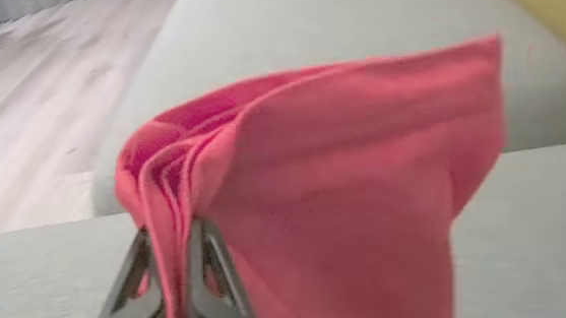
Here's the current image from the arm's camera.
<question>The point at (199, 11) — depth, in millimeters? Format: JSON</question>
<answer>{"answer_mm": 932}</answer>
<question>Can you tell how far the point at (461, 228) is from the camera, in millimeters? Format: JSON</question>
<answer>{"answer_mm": 319}</answer>
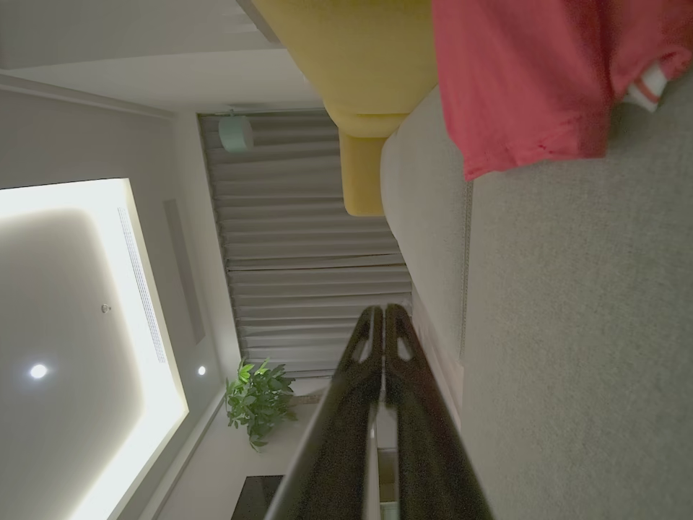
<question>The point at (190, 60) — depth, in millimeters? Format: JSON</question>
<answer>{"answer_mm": 1796}</answer>
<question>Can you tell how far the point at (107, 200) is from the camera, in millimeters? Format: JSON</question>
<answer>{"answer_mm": 2755}</answer>
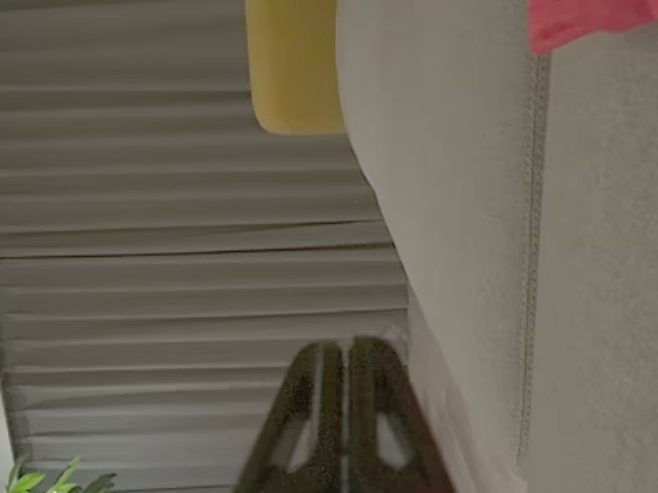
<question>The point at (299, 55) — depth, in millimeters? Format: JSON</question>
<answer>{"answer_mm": 2828}</answer>
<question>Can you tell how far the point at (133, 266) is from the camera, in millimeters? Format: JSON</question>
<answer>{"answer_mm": 3933}</answer>
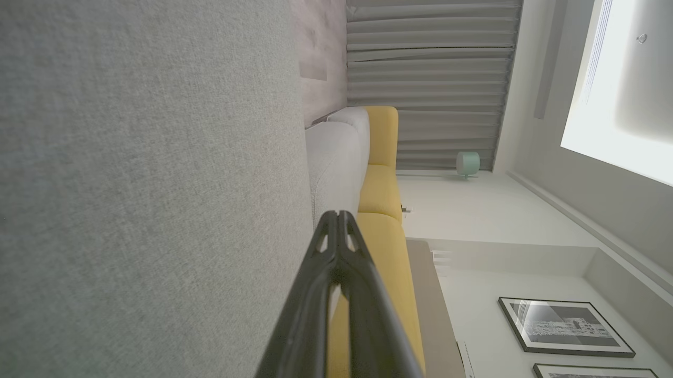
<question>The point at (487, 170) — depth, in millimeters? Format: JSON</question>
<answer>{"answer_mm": 3617}</answer>
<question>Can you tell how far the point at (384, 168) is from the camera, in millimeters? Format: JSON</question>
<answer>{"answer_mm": 2752}</answer>
